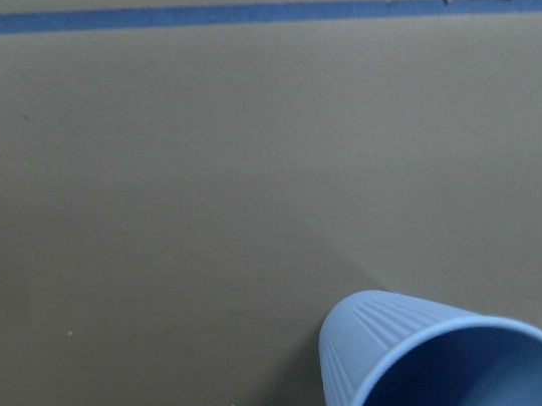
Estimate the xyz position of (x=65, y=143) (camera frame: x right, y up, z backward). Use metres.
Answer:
(-0.102, 0.029, -0.232)

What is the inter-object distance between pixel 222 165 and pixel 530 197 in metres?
0.165

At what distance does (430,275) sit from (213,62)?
158 mm

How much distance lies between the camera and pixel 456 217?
247 mm

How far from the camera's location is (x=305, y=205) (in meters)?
0.241

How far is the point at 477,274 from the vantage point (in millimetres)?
247

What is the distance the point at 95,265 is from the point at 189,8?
0.137 metres

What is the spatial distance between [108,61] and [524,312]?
0.830 feet

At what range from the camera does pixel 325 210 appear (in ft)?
0.793

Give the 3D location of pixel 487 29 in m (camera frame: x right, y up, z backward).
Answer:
(0.115, 0.093, -0.249)

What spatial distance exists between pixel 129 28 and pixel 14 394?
190mm

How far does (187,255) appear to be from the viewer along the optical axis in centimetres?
23.6

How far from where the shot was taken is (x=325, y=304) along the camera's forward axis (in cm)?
24.1

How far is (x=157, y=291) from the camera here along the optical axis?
23.5cm

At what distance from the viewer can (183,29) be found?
23.7 cm

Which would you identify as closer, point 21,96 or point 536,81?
point 21,96

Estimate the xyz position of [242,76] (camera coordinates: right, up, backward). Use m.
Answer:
(-0.015, 0.065, -0.239)

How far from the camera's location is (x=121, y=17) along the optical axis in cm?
23.5
